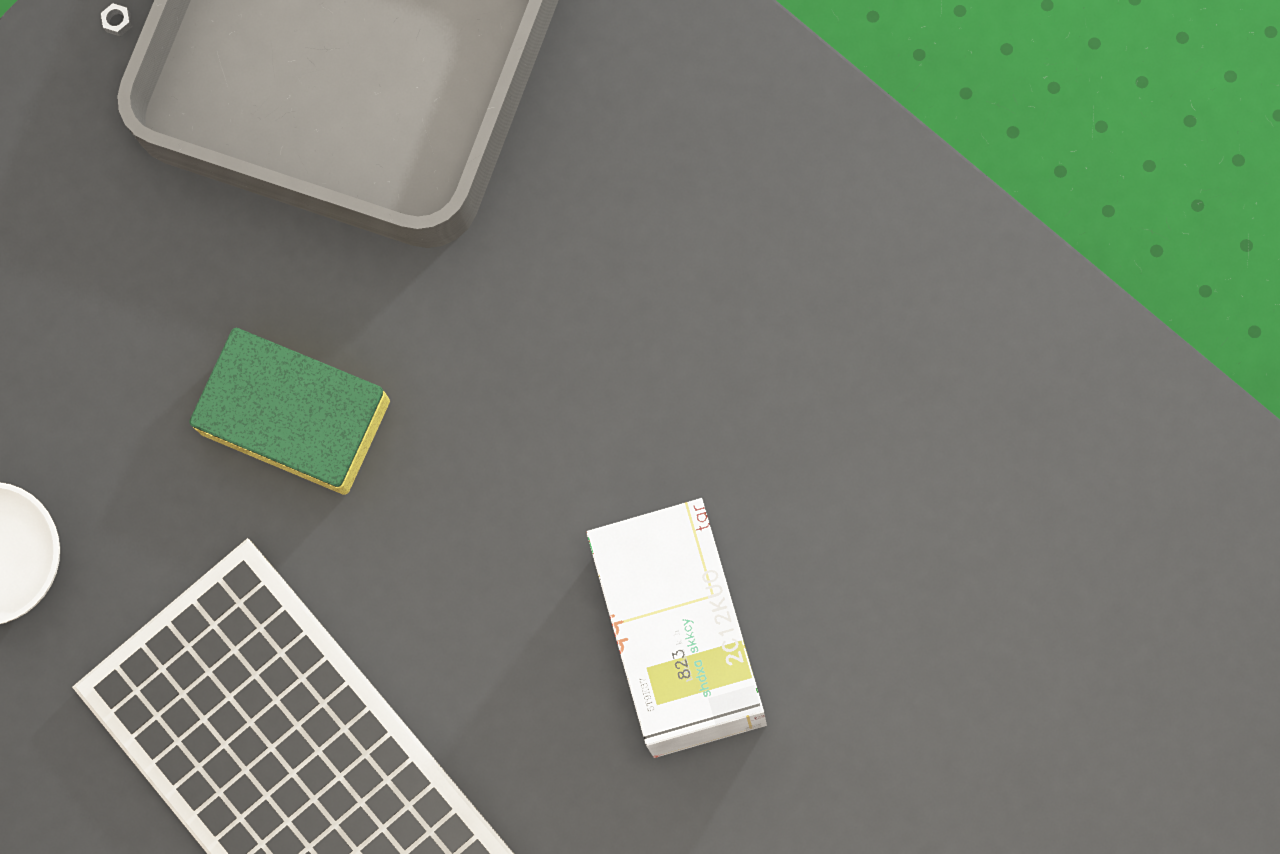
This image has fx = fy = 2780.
Based on this photo, what's the distance between the sponge at (290, 410) and the box at (676, 628)?
0.3 meters

Estimate depth: the sponge at (290, 410).
(a) 1.6 meters
(b) 3.1 meters
a

Let me check the distance from the point at (94, 59) to the point at (670, 544).
0.5 meters

For this image, determine the depth of the point at (963, 360).
(a) 0.2 meters
(b) 1.6 meters
(c) 0.4 meters
(d) 0.8 meters
b

Estimate, in the real 3D scene, the distance from the nut at (110, 14) to the point at (397, 830).
(a) 0.5 meters
(b) 2.2 meters
(c) 0.3 meters
(d) 1.1 meters
a

